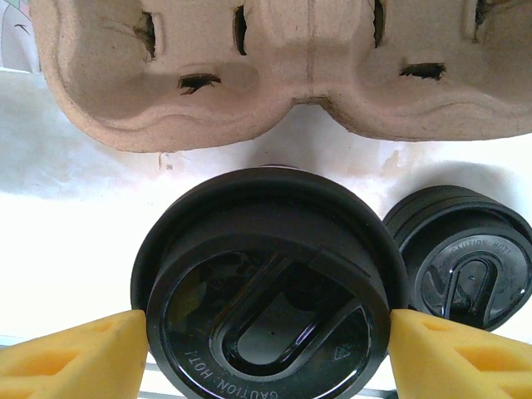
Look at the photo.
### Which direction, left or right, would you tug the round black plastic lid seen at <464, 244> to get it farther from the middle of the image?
right

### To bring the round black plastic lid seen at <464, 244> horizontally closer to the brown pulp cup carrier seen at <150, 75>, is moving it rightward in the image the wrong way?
yes

